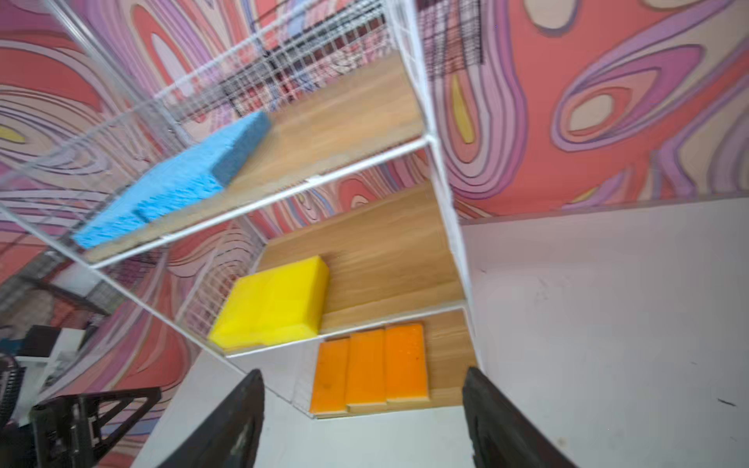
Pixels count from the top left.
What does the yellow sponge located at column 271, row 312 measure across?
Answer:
Best guess: 9.3 cm.
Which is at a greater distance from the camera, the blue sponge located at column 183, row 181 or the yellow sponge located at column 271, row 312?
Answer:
The yellow sponge is farther.
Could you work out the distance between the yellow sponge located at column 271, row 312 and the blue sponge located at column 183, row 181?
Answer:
About 15.3 cm, straight-line.
